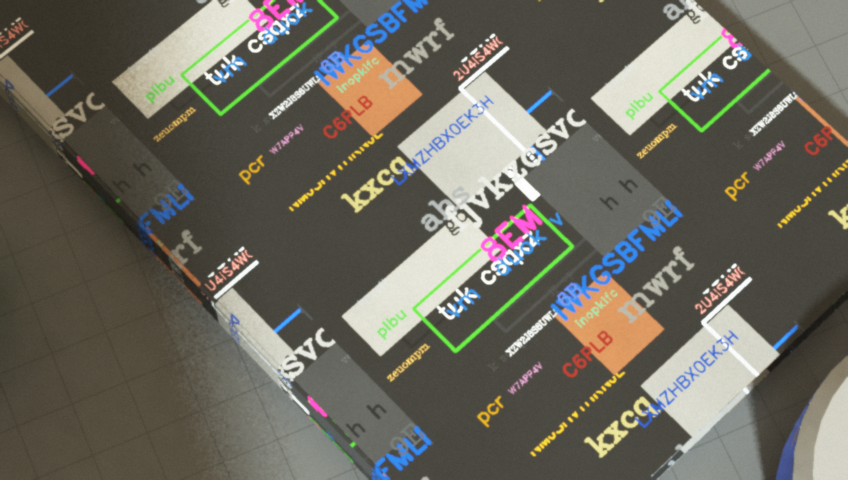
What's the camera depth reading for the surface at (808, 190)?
56.7 centimeters
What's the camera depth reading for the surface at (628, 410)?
54.4 centimeters
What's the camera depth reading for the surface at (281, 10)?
58.2 centimeters
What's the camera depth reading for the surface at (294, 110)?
57.2 centimeters
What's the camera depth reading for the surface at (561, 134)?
57.1 centimeters
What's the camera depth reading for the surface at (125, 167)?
56.5 centimeters
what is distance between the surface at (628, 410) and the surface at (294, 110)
11.7 centimeters
